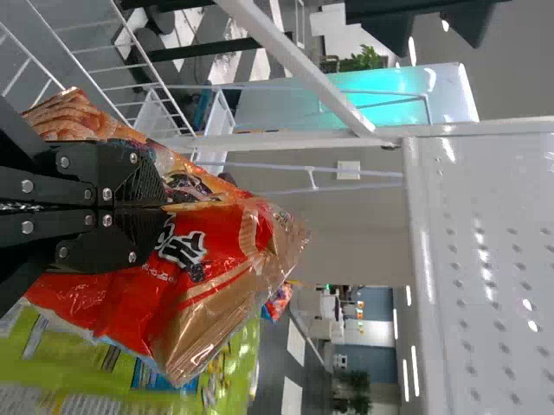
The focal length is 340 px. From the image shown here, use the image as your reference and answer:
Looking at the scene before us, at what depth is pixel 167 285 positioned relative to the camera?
15.4cm

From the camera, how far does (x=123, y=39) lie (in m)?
1.834

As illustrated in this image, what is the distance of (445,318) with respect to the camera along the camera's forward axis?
0.264 meters

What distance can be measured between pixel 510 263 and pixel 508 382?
0.299ft

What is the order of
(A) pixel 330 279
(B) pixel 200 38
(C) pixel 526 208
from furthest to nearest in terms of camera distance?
(B) pixel 200 38 > (A) pixel 330 279 > (C) pixel 526 208

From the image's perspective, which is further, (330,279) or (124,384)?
(330,279)

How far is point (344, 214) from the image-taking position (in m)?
1.667

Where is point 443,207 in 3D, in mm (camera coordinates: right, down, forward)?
(149, 2, 311)

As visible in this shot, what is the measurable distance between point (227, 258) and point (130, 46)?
210.2 centimetres

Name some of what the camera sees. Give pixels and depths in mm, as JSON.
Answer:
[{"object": "green bag", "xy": [43, 362], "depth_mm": 241}, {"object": "crumpled orange bag", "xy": [216, 284], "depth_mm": 161}]

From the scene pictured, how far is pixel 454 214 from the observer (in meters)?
0.306

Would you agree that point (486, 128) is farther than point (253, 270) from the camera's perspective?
Yes

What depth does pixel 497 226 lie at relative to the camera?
11.56 inches

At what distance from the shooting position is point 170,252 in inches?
6.23

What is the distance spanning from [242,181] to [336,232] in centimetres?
56.8

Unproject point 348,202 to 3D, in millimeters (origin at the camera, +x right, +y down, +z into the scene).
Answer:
(329, -14, 1670)

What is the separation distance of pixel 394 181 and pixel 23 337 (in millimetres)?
1570

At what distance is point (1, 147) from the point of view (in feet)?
0.320
